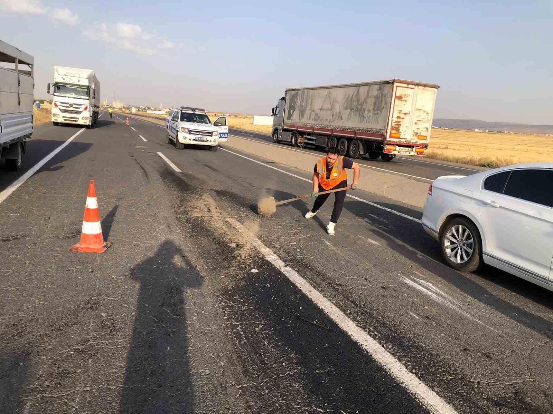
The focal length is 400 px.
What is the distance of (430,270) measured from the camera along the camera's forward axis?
5160mm

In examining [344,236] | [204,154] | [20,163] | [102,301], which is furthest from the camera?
[204,154]

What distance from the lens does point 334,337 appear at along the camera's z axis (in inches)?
131

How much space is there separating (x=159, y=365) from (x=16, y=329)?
48.4 inches

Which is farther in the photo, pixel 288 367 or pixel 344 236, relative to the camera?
pixel 344 236

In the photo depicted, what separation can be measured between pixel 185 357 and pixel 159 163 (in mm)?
10851

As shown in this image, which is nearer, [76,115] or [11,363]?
[11,363]

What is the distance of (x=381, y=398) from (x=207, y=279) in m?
2.25

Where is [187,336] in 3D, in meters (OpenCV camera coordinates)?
(-0.72, 1.04, 3.21)

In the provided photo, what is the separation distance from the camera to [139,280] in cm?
418

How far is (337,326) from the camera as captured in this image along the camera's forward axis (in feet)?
11.6

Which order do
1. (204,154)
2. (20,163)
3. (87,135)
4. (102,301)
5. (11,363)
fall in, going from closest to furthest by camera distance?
(11,363) → (102,301) → (20,163) → (204,154) → (87,135)

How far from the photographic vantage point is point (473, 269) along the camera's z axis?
16.5 ft

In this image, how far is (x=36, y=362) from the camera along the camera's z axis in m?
2.76

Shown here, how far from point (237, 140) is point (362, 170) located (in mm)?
12057

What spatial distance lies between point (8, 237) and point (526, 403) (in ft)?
18.9

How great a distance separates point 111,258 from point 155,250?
544 millimetres

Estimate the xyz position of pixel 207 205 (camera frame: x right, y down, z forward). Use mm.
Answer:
(-1343, -23, 7715)

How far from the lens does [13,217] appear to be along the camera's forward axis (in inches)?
235

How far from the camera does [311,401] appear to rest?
2.59m

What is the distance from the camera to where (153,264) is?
4.62 meters

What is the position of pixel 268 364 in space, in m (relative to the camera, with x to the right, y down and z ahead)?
(-0.06, 1.16, 2.92)

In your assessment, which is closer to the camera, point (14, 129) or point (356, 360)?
point (356, 360)
